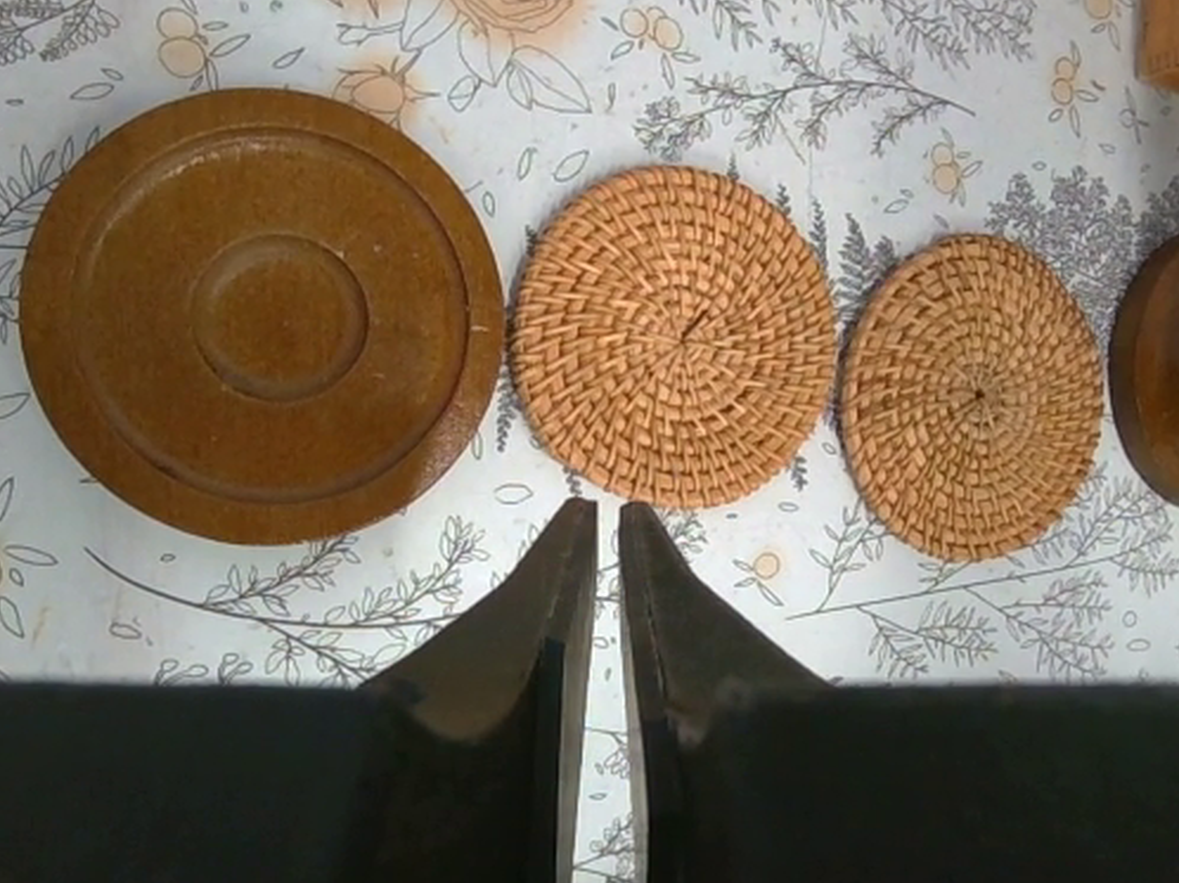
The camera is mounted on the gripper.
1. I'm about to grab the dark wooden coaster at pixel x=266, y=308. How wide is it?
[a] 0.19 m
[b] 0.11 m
b
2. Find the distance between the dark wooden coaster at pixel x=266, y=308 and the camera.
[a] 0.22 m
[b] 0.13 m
a
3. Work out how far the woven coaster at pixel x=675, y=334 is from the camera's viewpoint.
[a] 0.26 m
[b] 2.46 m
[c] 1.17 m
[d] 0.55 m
a
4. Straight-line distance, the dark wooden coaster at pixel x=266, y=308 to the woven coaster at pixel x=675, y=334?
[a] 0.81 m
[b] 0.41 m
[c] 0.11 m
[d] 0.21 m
c
